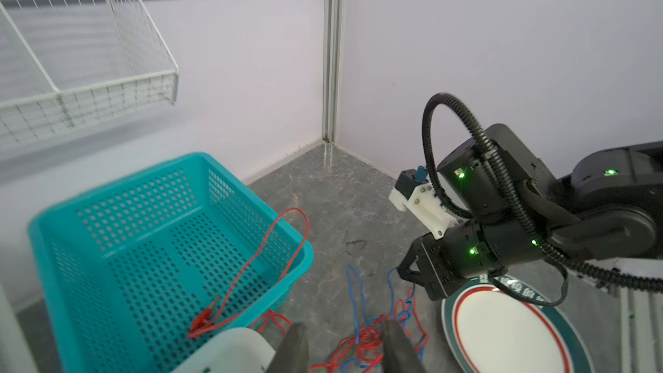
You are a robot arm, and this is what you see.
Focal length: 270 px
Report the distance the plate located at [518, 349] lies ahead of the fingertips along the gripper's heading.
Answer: 0.184 m more.
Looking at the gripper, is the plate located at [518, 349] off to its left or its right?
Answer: It's right for the plate located at [518, 349].
